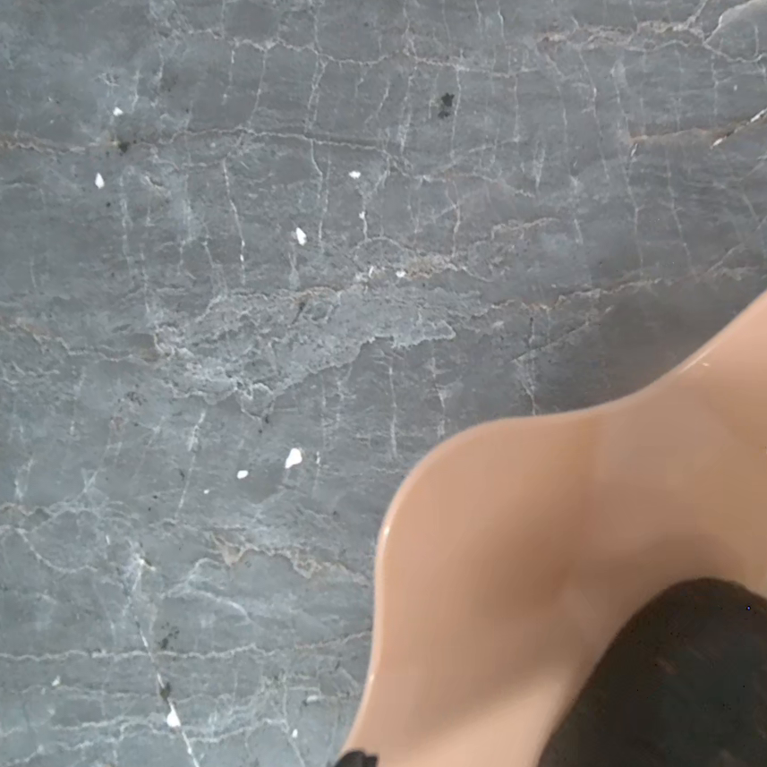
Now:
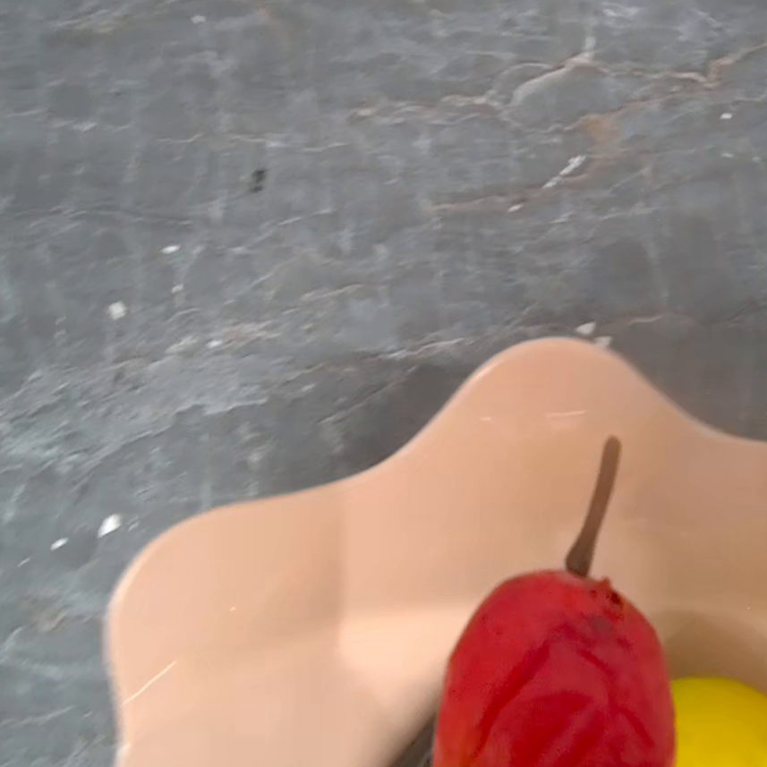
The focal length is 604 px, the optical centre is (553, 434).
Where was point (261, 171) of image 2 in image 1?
[448, 96]
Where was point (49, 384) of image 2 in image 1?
[231, 309]
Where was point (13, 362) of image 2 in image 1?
[195, 286]
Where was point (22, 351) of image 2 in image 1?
[204, 274]
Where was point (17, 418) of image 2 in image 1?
[199, 343]
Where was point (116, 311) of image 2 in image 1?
[299, 236]
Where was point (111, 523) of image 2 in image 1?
[295, 455]
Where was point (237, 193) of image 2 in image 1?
[423, 118]
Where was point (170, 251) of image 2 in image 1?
[354, 177]
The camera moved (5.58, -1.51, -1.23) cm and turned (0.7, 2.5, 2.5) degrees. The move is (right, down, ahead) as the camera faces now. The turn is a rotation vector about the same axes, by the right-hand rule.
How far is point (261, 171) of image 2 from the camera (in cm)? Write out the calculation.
In image 1: (448, 96)
Lens distortion: small, but non-square pixels can throw off triangulation
Depth ≈ 21.8 cm
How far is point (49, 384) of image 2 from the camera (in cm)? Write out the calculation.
In image 1: (231, 309)
Lens distortion: small
Without the rotation = (231, 309) rotated by (-0.7, -2.5, -2.5) degrees = (192, 329)
Shift in x = 192 - 49 = 143 px
Pixels from centre = 192 - 553 = -361 px
Depth = (focal length · move right - pixels from centre · move ahead) / shift = (604 · 5.58 - (-361) · (-1.23)) / 143 = (3370.32 - 444.03) / 143 = 2926.29 / 143 = 20.5 cm
